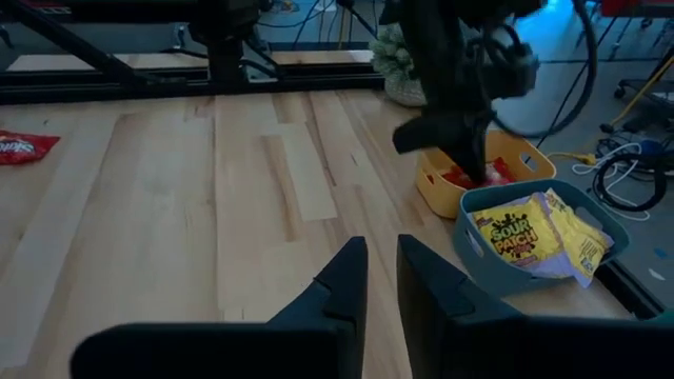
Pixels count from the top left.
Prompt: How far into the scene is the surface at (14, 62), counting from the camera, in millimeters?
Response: 580

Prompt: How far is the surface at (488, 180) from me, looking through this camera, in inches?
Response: 16.6

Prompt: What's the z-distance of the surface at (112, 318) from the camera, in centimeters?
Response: 28.7

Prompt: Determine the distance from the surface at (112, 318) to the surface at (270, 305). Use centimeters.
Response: 13.2

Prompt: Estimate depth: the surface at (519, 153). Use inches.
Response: 17.7

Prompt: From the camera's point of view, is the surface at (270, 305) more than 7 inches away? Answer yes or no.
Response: Yes

